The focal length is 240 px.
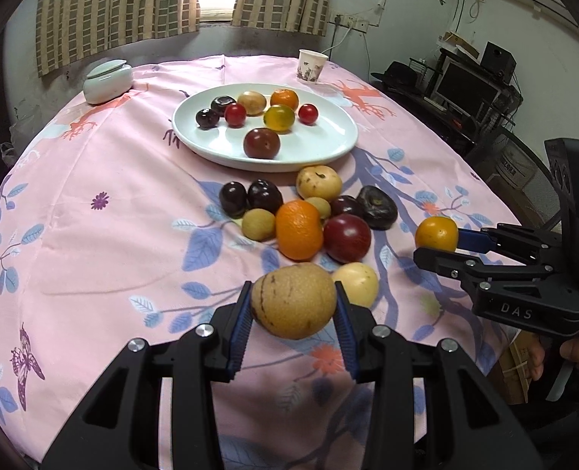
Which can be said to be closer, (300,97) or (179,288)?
(179,288)

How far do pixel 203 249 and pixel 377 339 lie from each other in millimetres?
151

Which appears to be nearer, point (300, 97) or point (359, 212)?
point (359, 212)

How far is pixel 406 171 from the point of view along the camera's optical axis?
30.8 cm

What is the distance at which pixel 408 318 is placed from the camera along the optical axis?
167 mm

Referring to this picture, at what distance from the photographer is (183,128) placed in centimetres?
25.6

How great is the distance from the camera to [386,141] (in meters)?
0.345

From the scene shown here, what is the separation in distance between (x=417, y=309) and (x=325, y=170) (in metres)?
0.159

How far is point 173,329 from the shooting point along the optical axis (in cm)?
13.8

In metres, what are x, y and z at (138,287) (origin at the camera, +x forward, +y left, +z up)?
(0.150, 0.116, -0.042)

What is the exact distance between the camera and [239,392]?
0.115 m

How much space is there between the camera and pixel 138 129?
280mm

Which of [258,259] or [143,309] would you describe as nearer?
[143,309]

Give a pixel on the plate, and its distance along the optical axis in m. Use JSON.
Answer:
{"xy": [330, 145], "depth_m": 0.301}

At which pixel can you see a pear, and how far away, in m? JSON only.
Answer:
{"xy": [294, 300], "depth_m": 0.094}

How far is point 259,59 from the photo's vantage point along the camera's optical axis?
57.7 cm

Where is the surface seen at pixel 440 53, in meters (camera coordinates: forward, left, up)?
(0.969, -1.024, 1.219)

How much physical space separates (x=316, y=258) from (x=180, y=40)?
1.236 m

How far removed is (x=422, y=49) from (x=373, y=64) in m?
0.407
